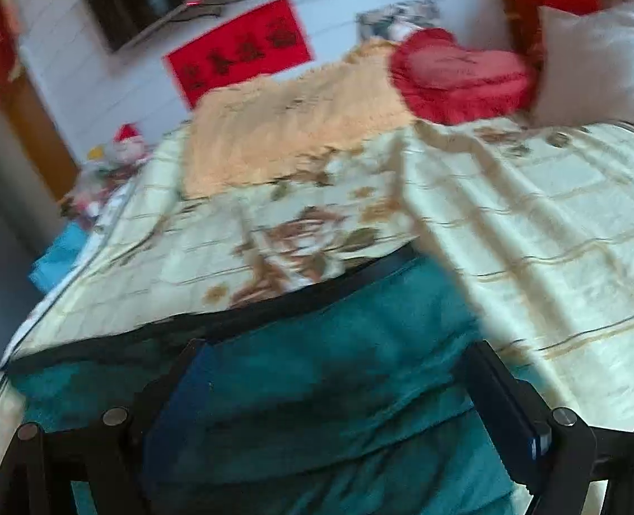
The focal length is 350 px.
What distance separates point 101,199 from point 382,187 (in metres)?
1.024

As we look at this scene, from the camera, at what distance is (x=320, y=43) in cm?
95.2

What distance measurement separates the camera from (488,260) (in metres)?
0.316

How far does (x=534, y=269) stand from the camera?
279 millimetres

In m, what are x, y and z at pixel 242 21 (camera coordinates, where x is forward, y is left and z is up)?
(0.913, 0.251, 0.763)

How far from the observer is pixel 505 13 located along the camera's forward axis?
30.18 inches

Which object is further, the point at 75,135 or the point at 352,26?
the point at 75,135

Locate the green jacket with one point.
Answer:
[330,414]

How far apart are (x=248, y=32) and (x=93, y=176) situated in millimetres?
745

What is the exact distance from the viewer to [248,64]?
1.016m

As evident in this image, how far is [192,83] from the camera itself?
1061 millimetres

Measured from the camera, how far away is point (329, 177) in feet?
2.467

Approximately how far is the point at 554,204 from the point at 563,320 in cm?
16.4

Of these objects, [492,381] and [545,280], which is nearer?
[492,381]

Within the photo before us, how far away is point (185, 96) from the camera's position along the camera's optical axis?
3.577ft

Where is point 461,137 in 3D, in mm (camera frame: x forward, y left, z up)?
(560, -259, 217)

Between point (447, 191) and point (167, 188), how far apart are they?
80.8cm

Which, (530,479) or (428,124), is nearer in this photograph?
(530,479)
